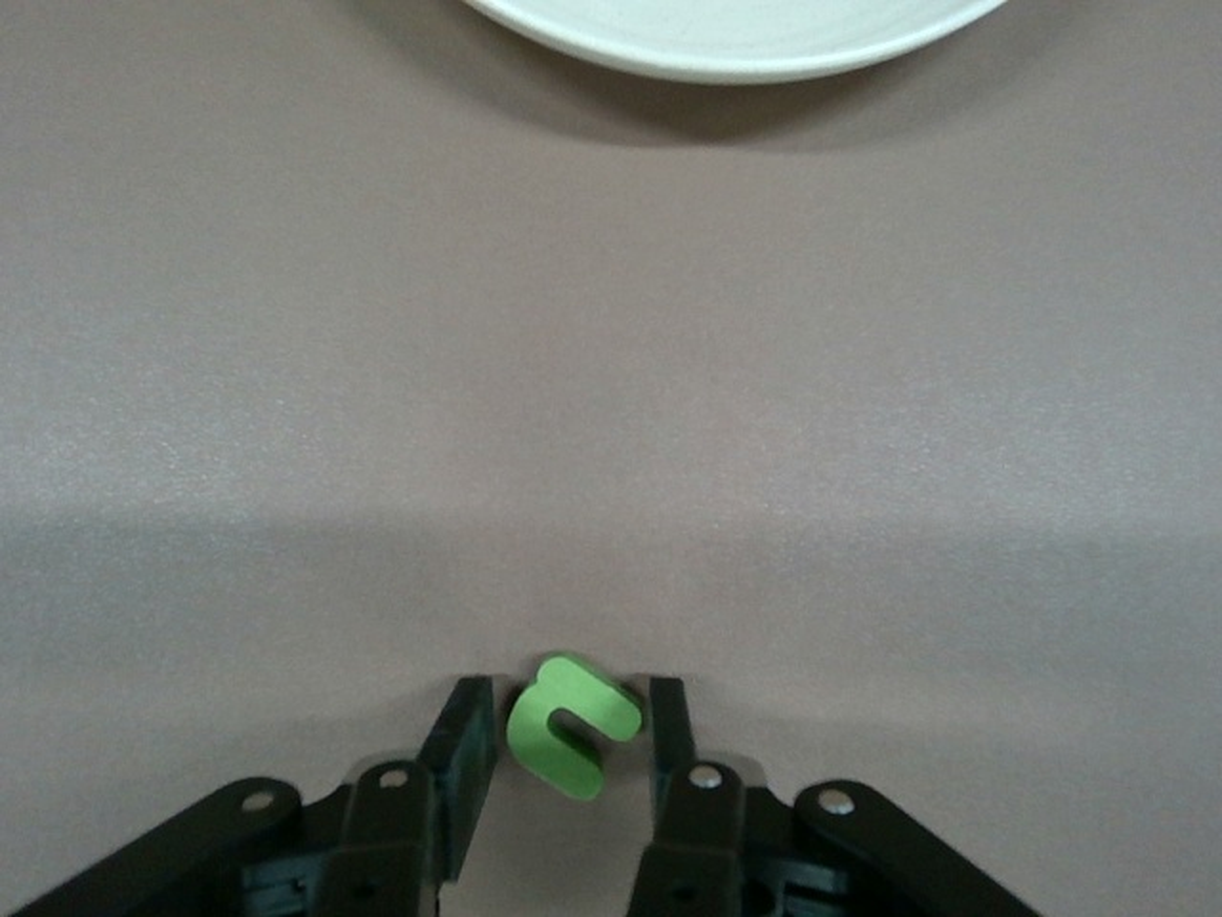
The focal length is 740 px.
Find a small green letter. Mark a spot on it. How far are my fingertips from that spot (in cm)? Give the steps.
Where the fingertips would meet: at (570, 746), depth ≈ 16.4 cm
Small green letter: at (558, 755), depth ≈ 15.0 cm
Forward = object depth - fingertip depth = 15.0 - 16.4 = -1.4 cm
Right of the fingertips ≈ -0.2 cm
Down from the fingertips ≈ -0.3 cm
Distance = sqrt(forward^2 + right^2 + down^2) = sqrt((-1.4)^2 + (-0.2)^2 + (-0.3)^2) = 1.4 cm
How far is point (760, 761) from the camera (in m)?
0.160
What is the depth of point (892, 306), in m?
0.169
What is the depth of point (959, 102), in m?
0.173
